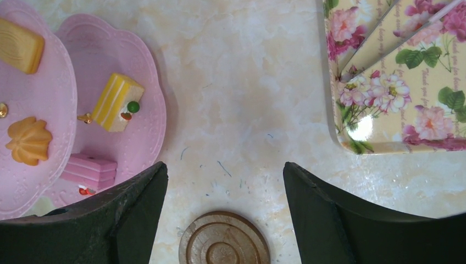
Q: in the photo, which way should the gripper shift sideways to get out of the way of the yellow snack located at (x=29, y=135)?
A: right
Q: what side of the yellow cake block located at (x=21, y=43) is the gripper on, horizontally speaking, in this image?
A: right
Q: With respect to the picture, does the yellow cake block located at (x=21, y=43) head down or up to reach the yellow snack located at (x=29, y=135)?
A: down
